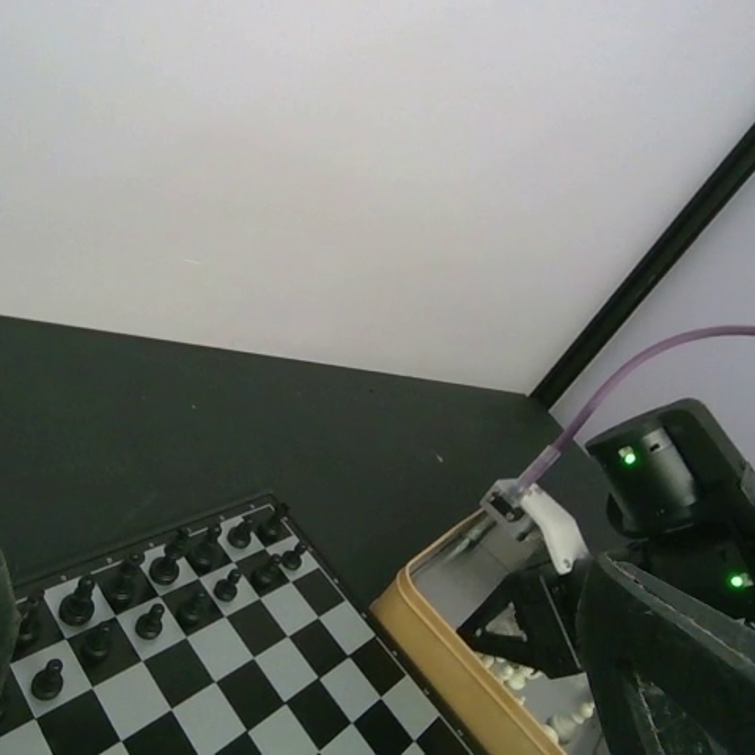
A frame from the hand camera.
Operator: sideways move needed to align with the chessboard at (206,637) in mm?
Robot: 58 mm left
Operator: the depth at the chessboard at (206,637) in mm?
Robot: 379 mm
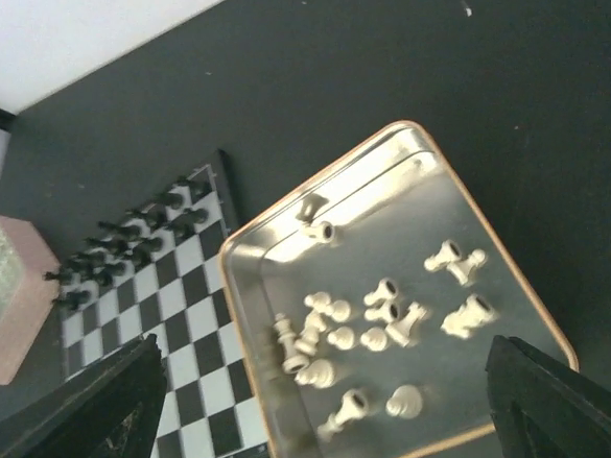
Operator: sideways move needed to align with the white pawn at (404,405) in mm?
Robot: 53 mm right
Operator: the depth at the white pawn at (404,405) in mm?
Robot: 258 mm
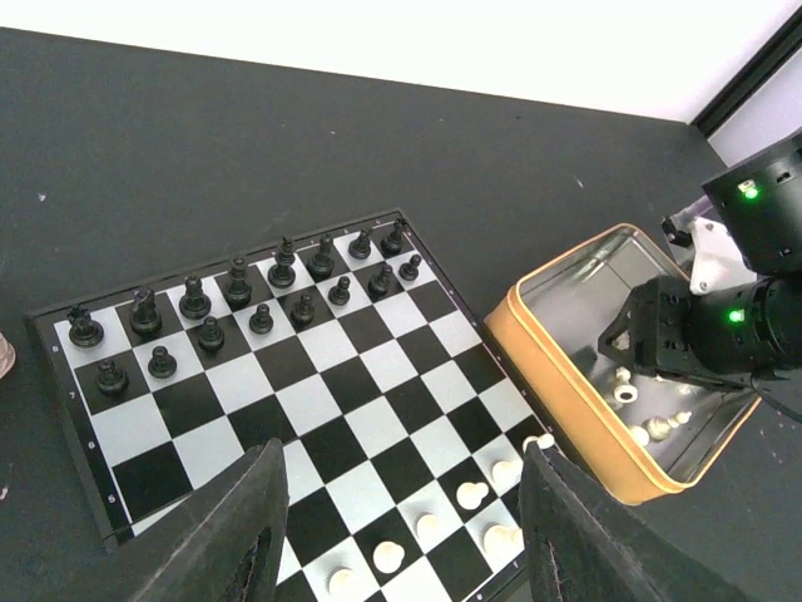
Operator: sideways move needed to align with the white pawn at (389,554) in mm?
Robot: 10 mm left
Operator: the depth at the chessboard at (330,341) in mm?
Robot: 338 mm
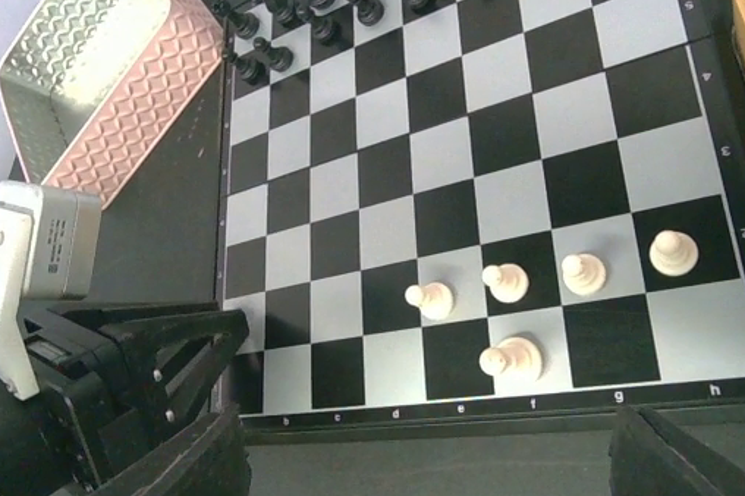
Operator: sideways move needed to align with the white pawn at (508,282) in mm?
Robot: 33 mm right
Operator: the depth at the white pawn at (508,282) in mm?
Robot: 227 mm
